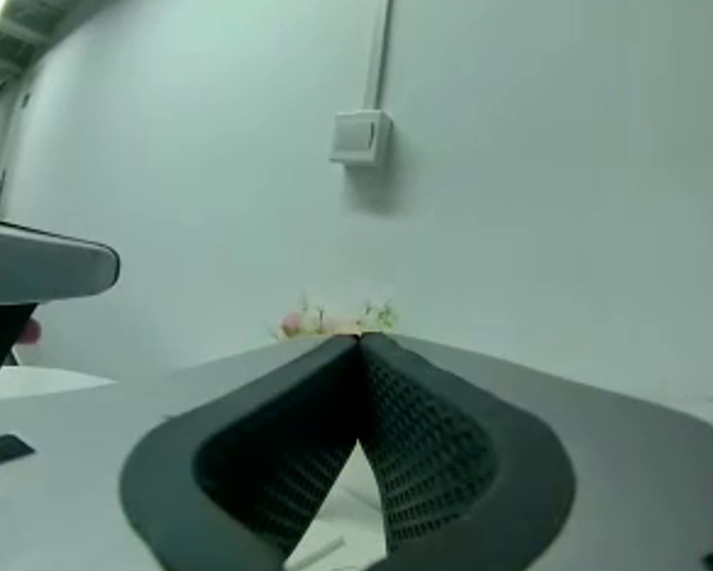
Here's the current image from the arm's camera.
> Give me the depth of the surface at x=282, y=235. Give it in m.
0.693 m.
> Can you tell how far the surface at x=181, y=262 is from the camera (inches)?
34.4 in.
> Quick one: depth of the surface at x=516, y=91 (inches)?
17.8 in.
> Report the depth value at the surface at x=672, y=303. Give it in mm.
384 mm.
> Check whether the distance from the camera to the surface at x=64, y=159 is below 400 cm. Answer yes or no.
Yes.
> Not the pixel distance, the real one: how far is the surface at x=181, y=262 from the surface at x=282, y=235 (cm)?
34.2 cm.
